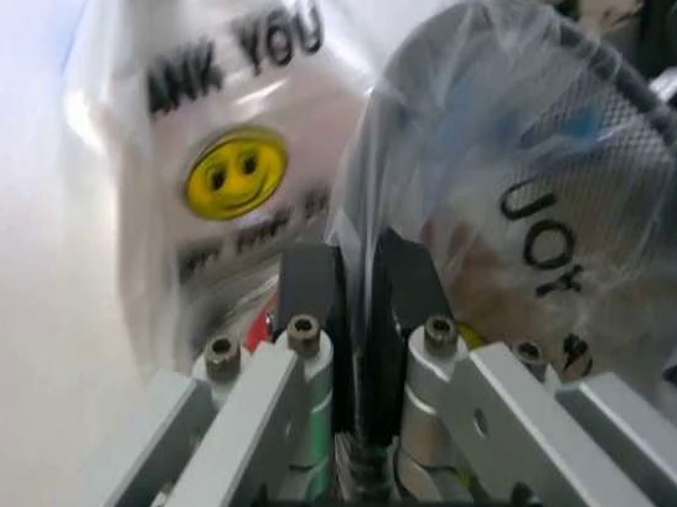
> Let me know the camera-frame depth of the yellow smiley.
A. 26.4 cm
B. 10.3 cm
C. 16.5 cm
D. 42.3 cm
D
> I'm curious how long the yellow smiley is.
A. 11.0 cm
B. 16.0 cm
A
